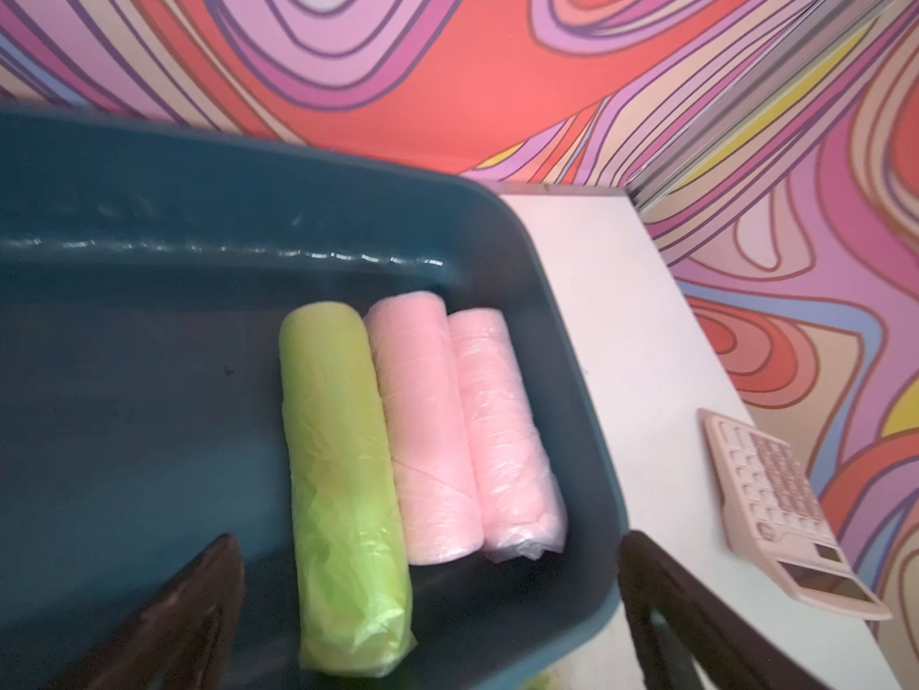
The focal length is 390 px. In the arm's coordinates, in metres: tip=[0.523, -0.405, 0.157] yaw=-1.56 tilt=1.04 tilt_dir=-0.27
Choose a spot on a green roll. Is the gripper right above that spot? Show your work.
Green roll: pixel (349, 540)
Where the gripper would land: (340, 563)
Gap right in the image: about 0.003 m
Gap up in the image: about 0.008 m
Image right, in the arm's axes = (cos(yaw), sin(yaw)) = (cos(-1.56), sin(-1.56)) = (0.011, -1.000)
Image up, in the arm's axes = (-sin(yaw), cos(yaw)) = (1.000, 0.011)
Move = gap right * image right + gap up * image up = 0.003 * (0.011, -1.000) + 0.008 * (1.000, 0.011) = (0.008, -0.003) m
Target = tip + move = (0.523, -0.405) + (0.008, -0.003) = (0.531, -0.408) m
Length of the move = sqrt(0.008^2 + (-0.003)^2) = 0.009 m
Lined up (within 0.02 m)? 0.009 < 0.02, so yes
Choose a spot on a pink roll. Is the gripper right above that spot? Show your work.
Pink roll: pixel (406, 319)
Where the gripper would land: (340, 563)
Gap right in the image: about 0.025 m
Gap up in the image: about 0.117 m
Image right, in the arm's axes = (cos(yaw), sin(yaw)) = (cos(-1.56), sin(-1.56)) = (0.011, -1.000)
Image up, in the arm's axes = (-sin(yaw), cos(yaw)) = (1.000, 0.011)
Move = gap right * image right + gap up * image up = 0.025 * (0.011, -1.000) + 0.117 * (1.000, 0.011) = (0.117, -0.024) m
Target = tip + move = (0.523, -0.405) + (0.117, -0.024) = (0.640, -0.429) m
Length of the move = sqrt(0.117^2 + (-0.024)^2) = 0.119 m
Lined up (within 0.02 m)? 0.119 >= 0.02, so no
